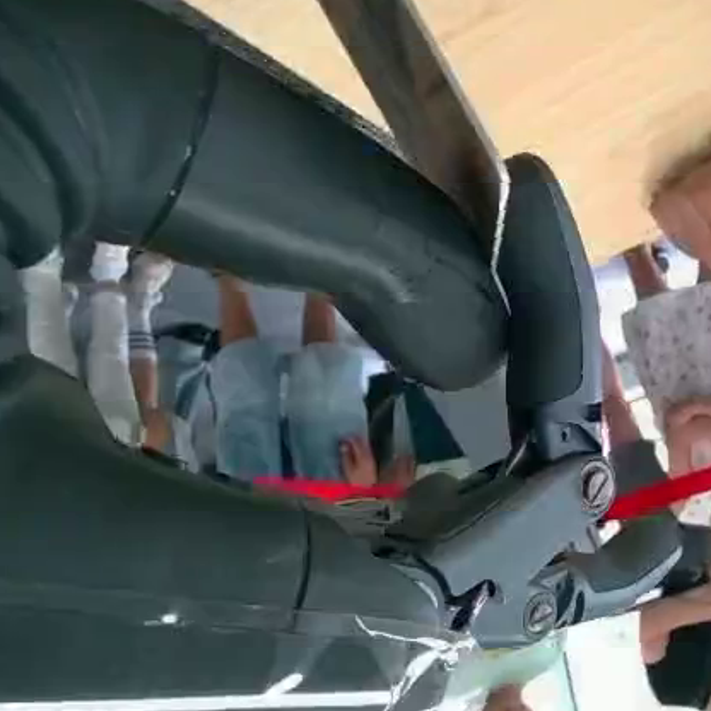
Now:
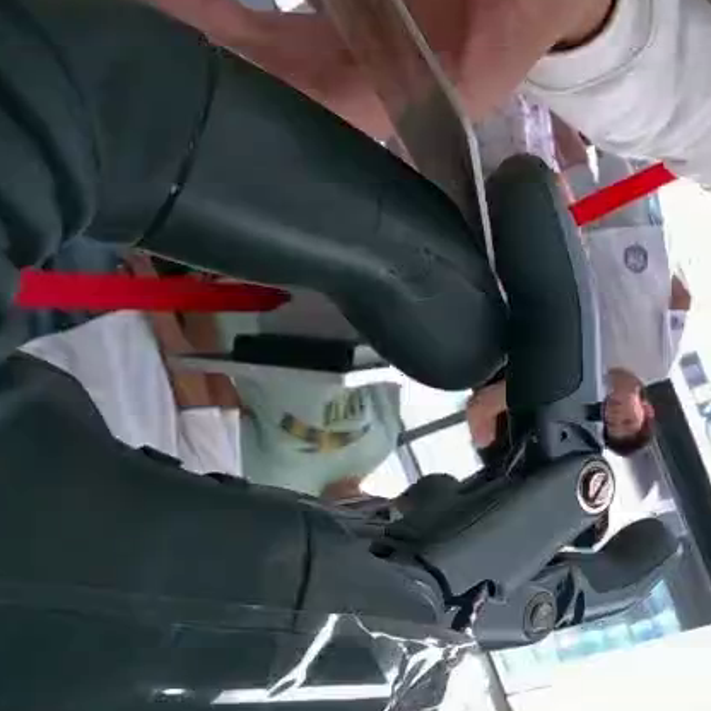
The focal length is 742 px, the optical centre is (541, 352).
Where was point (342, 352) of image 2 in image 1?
hidden
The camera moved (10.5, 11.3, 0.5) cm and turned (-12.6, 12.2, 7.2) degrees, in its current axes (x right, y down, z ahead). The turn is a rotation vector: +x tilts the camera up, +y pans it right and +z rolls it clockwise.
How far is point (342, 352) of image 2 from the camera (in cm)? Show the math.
Same point in image 1: hidden, so can't triangulate
Estimated depth ≈ 119.6 cm
